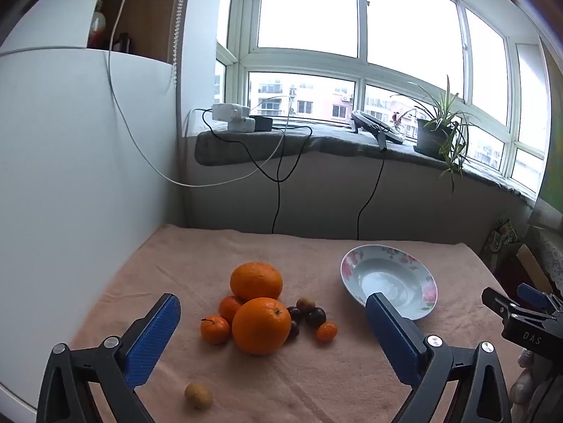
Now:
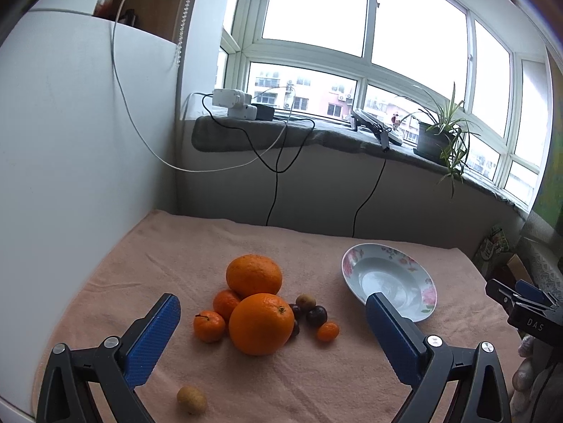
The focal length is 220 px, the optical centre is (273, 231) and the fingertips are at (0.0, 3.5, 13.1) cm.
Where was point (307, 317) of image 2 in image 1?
[307, 319]
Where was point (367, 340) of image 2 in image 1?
[365, 339]
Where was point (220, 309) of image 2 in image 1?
[225, 313]
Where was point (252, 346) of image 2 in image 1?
[252, 346]
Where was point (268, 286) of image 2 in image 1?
[268, 290]
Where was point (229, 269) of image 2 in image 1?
[232, 276]
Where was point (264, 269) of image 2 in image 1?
[263, 275]
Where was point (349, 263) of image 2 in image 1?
[348, 266]
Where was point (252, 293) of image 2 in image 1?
[252, 298]
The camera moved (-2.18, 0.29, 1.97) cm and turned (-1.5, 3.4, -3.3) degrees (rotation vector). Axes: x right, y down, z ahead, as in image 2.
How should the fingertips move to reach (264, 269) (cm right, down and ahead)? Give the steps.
In image 1: (263, 275)
Lens distortion: small
Corrected for the turn = (263, 275) rotated by (1.5, -3.4, 3.3) degrees = (248, 268)
Shift in x = 248 - 264 = -16 px
Pixels from centre = 248 - 273 = -25 px
Depth = (focal length * move right - pixels from centre * move ahead) / shift = (220 * (-2.18) - (-25) * 1.97) / (-16) = (-479.6 - (-49.25)) / (-16) = -430.35 / (-16) = 26.9 cm
Right of the camera = (x - centre x) * depth / focal length = (264 - 273) * 26.9 / 220 = -1.1 cm
Down from the camera = (y - centre y) * depth / focal length = (269 - 231) * 26.9 / 220 = 4.6 cm
Offset = (right, down, depth) - fingertips = (-1.1, 4.6, 26.9) - (0.0, 3.5, 13.1) = (-1.1, 1.1, 13.8) cm
Between the fingers? no
